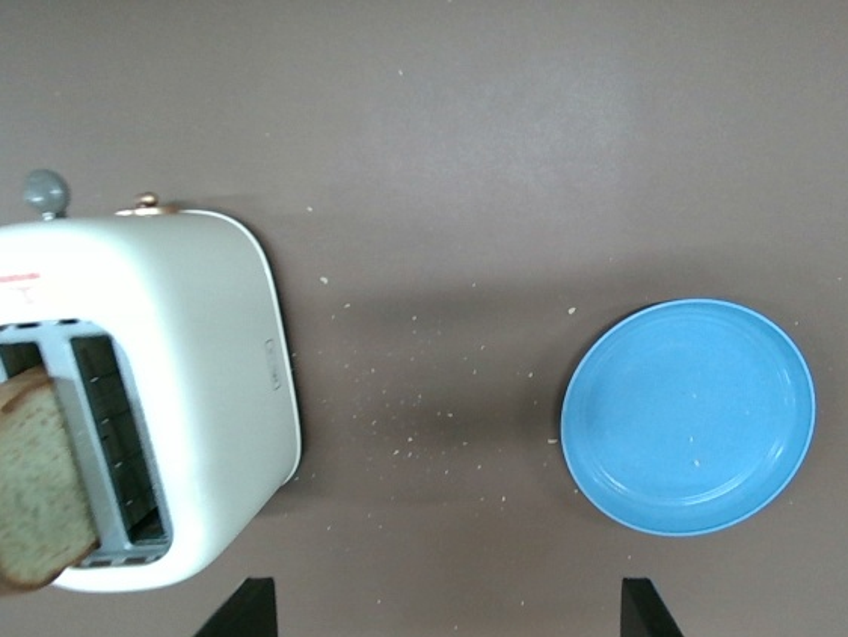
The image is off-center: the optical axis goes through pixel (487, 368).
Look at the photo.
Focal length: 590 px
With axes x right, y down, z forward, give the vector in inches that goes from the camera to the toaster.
(-7.2, -1.3, 12.2)
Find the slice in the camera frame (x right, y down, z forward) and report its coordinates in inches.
(-9.4, 3.5, 12.4)
